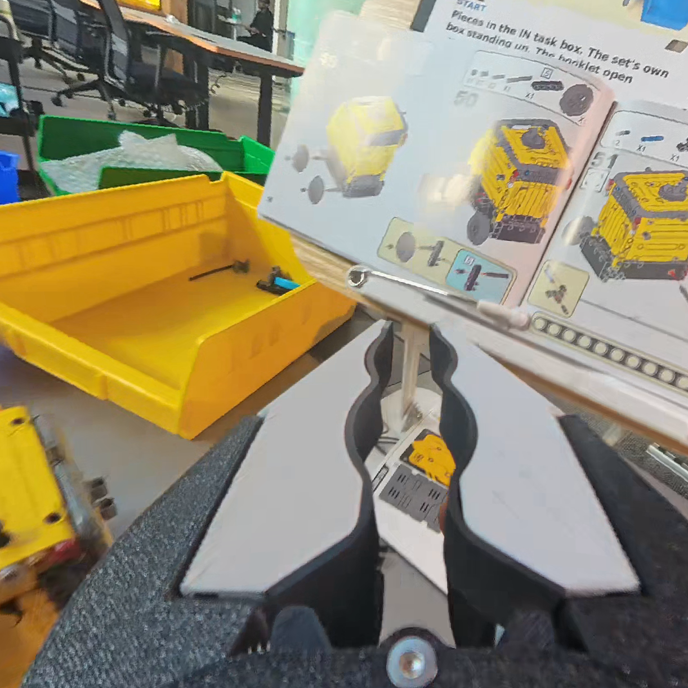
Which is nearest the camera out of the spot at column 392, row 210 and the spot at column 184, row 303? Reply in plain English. The spot at column 392, row 210 is closest.
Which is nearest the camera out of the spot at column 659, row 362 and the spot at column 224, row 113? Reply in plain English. The spot at column 659, row 362 is closest.
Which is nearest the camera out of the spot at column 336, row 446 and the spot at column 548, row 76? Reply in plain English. The spot at column 336, row 446 is closest.
